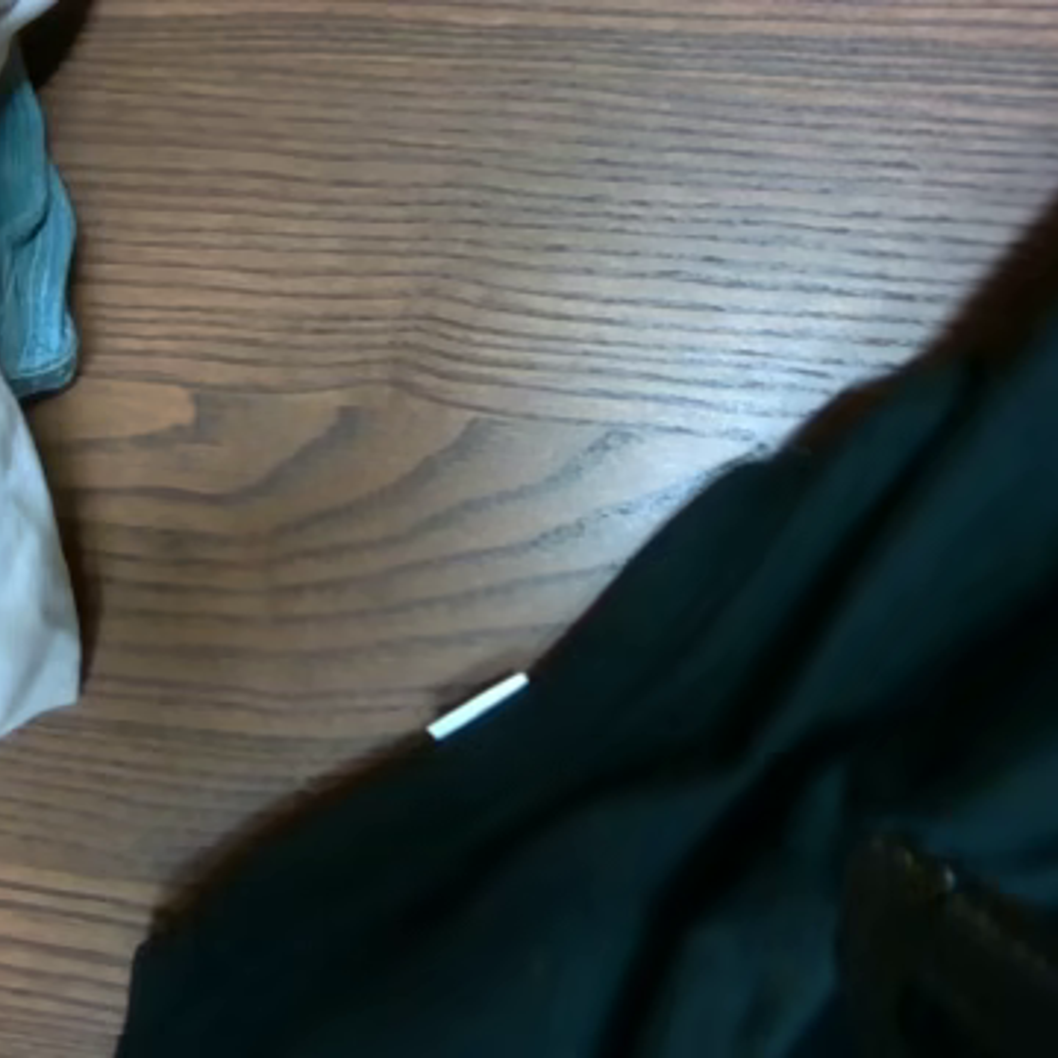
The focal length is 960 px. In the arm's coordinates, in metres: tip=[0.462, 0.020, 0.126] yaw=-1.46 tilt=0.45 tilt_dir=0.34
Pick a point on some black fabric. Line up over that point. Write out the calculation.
Black fabric: pixel (959, 636)
Spot straight below the gripper: (445, 663)
Gap right in the image ≈ 0.114 m
Gap up in the image ≈ 0.010 m
Image right, in the arm's axes = (cos(yaw), sin(yaw)) = (cos(-1.46), sin(-1.46)) = (0.111, -0.994)
Image up, in the arm's axes = (-sin(yaw), cos(yaw)) = (0.994, 0.111)
Move = gap right * image right + gap up * image up = 0.114 * (0.111, -0.994) + 0.010 * (0.994, 0.111) = (0.023, -0.112) m
Goal = tip + move = (0.462, 0.020) + (0.023, -0.112) = (0.485, -0.092) m
Length of the move = sqrt(0.023^2 + (-0.112)^2) = 0.114 m
Lined up before the move (within 0.02 m)? 0.114 >= 0.02, so no
